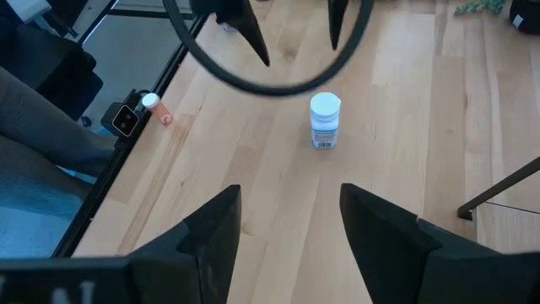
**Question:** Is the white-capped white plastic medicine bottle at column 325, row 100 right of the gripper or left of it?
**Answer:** Right.

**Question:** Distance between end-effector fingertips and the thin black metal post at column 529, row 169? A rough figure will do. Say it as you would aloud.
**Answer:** Nine inches.

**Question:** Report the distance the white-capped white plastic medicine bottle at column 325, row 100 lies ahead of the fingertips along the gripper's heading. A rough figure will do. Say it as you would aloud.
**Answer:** Eleven inches.

